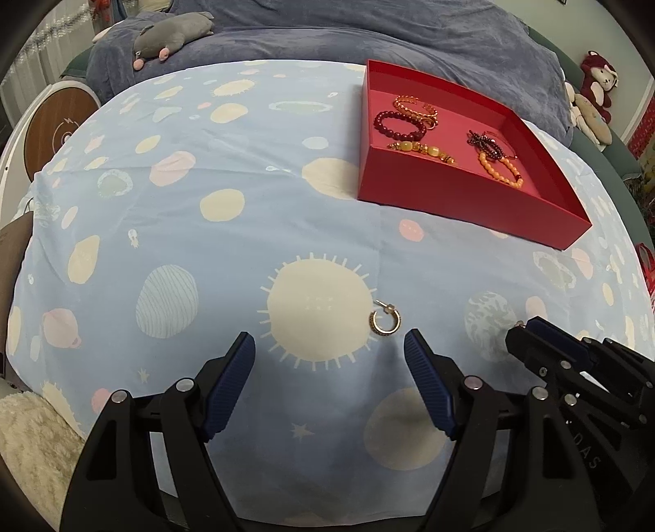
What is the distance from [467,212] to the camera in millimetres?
171

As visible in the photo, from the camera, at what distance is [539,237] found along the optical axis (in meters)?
0.176

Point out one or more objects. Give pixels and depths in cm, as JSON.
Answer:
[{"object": "planet-print sheet", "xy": [184, 213], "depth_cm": 16.3}]

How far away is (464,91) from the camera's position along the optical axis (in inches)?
10.25

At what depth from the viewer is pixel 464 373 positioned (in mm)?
126

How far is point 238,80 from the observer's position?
0.971ft

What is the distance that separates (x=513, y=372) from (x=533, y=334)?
4.1 centimetres

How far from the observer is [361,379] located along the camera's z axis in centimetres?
12.2

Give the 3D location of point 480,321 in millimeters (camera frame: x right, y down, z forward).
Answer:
(101, 37, 143)

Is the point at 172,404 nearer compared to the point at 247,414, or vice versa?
the point at 172,404

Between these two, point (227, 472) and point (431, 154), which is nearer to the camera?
point (227, 472)

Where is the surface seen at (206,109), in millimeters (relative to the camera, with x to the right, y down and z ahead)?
(-151, -195, 243)

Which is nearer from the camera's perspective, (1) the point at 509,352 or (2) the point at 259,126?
(1) the point at 509,352

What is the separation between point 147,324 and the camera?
0.402 ft

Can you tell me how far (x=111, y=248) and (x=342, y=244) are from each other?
17.9 centimetres

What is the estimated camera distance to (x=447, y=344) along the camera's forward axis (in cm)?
13.4

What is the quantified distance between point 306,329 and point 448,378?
0.079 metres

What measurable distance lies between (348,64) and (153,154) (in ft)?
1.240
